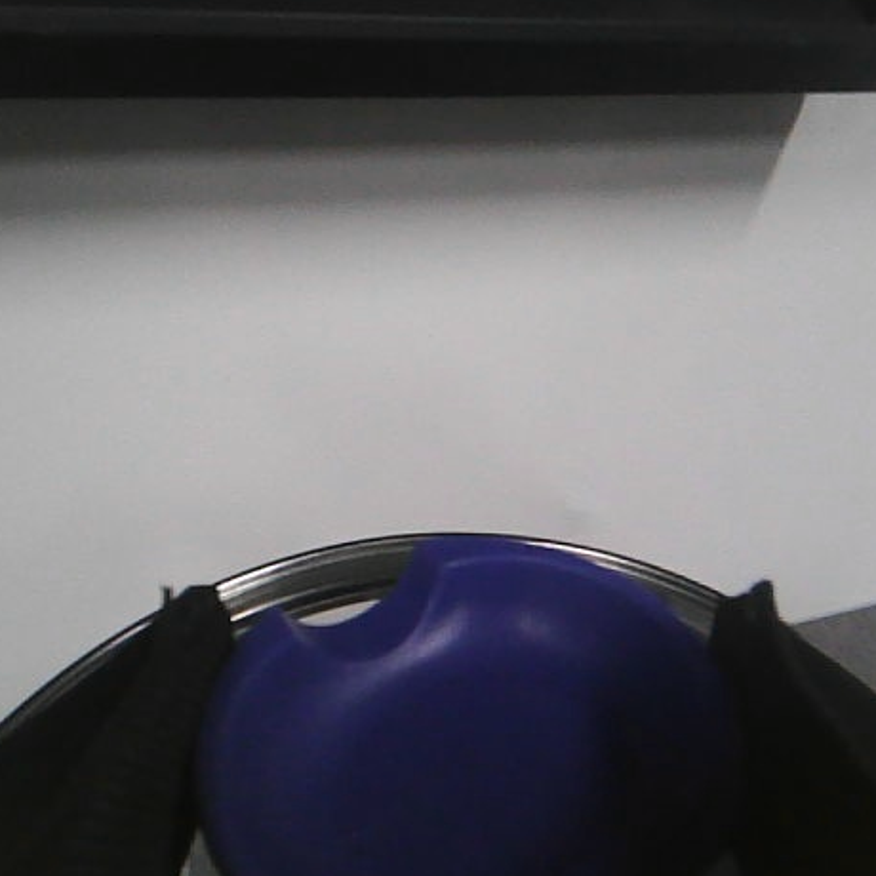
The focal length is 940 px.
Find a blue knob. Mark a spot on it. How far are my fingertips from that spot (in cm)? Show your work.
Where the fingertips would meet: pixel (472, 657), depth ≈ 11.6 cm
Blue knob: pixel (518, 722), depth ≈ 11.3 cm
Forward = object depth − fingertip depth = 11.3 − 11.6 = -0.3 cm
Right of the fingertips ≈ 0.6 cm
Down from the fingertips ≈ 0.7 cm
Total distance = √(forward² + right² + down²) = √((-0.3)² + 0.6² + 0.7²) = 1.0 cm
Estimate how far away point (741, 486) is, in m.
0.498
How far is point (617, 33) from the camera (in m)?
0.323
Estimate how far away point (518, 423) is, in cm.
43.5
